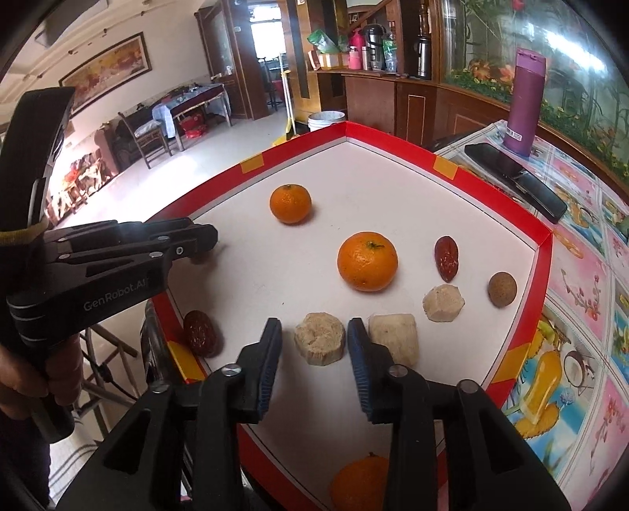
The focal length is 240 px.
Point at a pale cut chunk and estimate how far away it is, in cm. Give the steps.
Pixel: (319, 343)
Endpoints: (319, 312), (319, 366)
Size in pixels = 366 - 312 = 54 px
True size ≈ 2.8 cm
Depth = focal length × true size / size in pixels = 240 × 2.8 / 54 = 12.4 cm
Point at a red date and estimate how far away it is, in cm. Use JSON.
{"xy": [447, 258], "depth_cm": 14.2}
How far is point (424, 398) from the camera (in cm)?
6.2
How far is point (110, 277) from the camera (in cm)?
7.0
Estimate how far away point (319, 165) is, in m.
0.242
